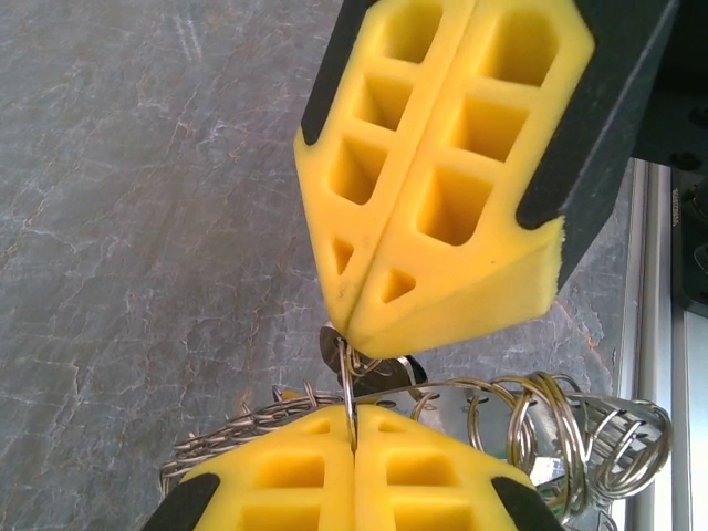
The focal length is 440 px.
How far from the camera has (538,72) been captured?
6.5cm

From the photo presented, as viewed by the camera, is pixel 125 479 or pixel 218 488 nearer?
pixel 218 488

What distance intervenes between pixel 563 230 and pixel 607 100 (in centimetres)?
1.7

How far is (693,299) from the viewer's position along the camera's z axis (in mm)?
291

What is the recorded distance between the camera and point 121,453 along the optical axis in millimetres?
215

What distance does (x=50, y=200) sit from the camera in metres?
0.302

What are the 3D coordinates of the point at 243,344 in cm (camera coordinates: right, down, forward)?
(-6.1, 4.5, 25.4)

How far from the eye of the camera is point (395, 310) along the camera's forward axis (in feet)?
0.231

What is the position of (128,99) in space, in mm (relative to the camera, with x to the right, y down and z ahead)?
(-190, -145, 373)

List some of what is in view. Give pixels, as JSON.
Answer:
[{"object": "keyring", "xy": [349, 387]}]

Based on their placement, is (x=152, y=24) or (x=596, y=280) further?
(x=152, y=24)

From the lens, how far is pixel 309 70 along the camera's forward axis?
42.2 cm

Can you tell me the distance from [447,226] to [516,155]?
20 mm

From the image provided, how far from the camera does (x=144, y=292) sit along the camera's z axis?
26.7cm

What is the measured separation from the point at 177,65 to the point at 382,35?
40.1 cm

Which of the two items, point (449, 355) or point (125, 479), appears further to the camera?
point (449, 355)

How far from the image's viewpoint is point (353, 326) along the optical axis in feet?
0.245

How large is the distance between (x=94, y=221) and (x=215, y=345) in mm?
130
